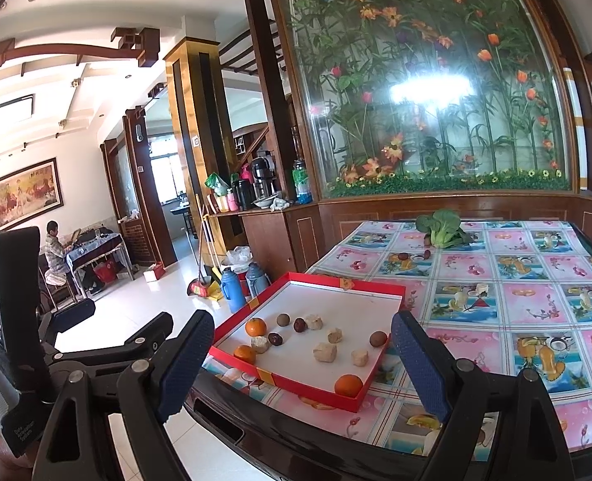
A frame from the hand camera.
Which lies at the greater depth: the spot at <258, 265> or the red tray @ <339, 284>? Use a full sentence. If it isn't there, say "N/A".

Of the spot at <258, 265> and the red tray @ <339, 284>, the one farther from the camera is the spot at <258, 265>.

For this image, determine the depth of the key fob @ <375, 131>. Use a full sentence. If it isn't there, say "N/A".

N/A

